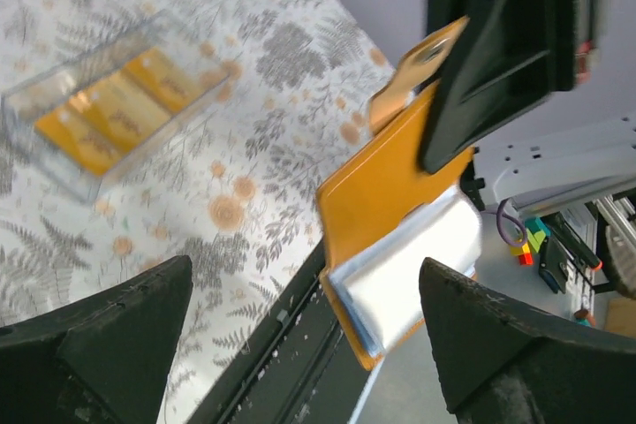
### Along the approach direction, how far is the card holder near (392,207) past the fingertips? Reply in plain English.
The card holder near (392,207) lies ahead of the gripper tips, along the gripper axis, by 3.9 centimetres.

### Lateral shift needed to align the end effector with the card holder near (392,207)? Reply in plain English.
For the fingers to line up with the card holder near (392,207), the hand should shift 4.3 centimetres right.

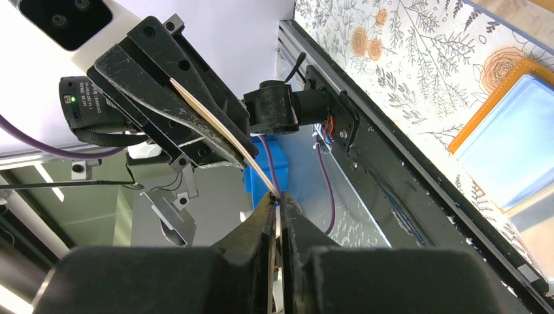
### Along the approach direction, how far is the orange folding card holder near (528,67) past the fingertips? Reply in plain English.
The orange folding card holder near (528,67) lies ahead of the gripper tips, along the gripper axis, by 10.1 centimetres.

### Lateral shift needed to align the end effector with the orange folding card holder near (528,67)? Reply in plain English.
For the fingers to line up with the orange folding card holder near (528,67), the hand should shift 18.2 centimetres right.

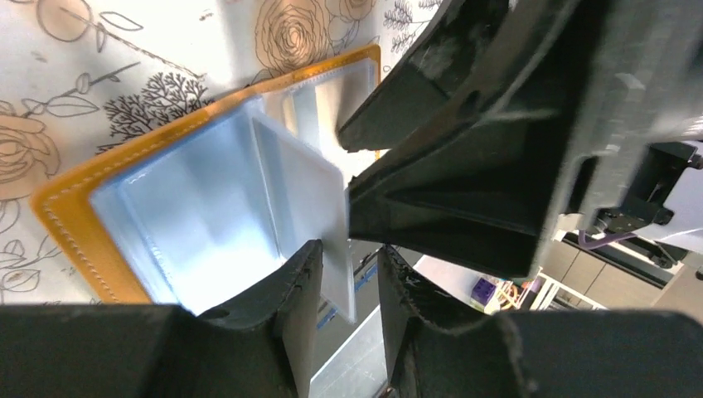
### Along the approach direction, how far is the card holder near (179,215) past the fingertips? Reply in plain English.
The card holder near (179,215) lies ahead of the gripper tips, along the gripper axis, by 0.7 centimetres.

### Lateral shift needed to align the end effector with the card holder near (179,215)? Reply in plain English.
For the fingers to line up with the card holder near (179,215), the hand should shift 6.8 centimetres left.

